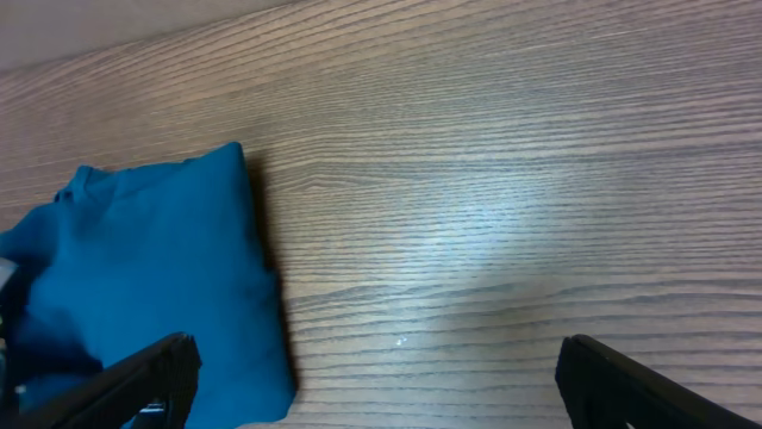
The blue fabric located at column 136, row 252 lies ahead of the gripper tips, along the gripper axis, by 192 millimetres.
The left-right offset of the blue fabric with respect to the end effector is 194 millimetres to the left.
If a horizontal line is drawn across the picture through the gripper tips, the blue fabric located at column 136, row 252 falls above it.
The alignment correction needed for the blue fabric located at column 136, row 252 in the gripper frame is 194 millimetres to the left and 84 millimetres down.
